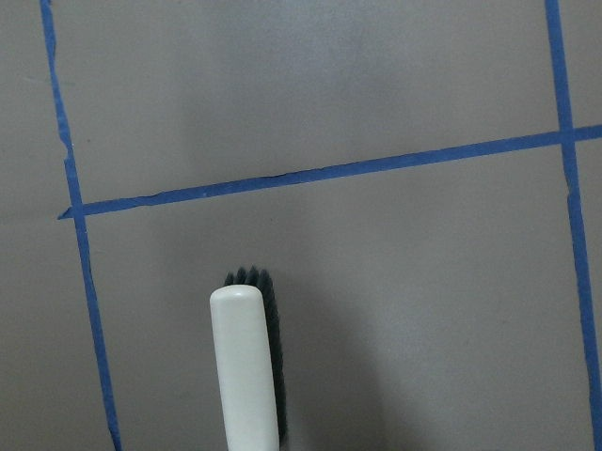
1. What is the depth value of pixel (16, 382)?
About 39.1 cm from the camera.
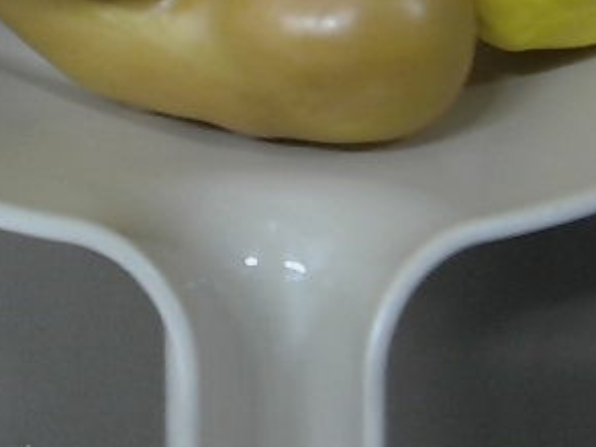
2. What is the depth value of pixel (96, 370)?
About 19.6 cm from the camera.
